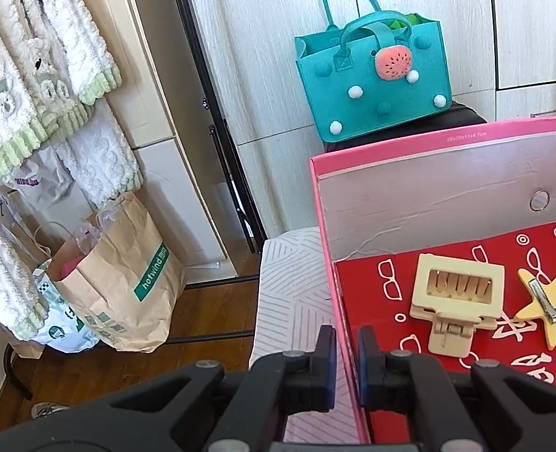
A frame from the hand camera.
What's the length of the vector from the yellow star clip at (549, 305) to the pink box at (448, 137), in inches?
4.9in
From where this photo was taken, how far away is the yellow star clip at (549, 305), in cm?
I'd estimate 19.2cm.
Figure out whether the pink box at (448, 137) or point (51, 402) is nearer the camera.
I'd say the pink box at (448, 137).
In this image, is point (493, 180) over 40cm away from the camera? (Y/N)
N
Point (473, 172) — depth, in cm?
24.7cm or so.
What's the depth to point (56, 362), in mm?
Estimated at 1243mm.
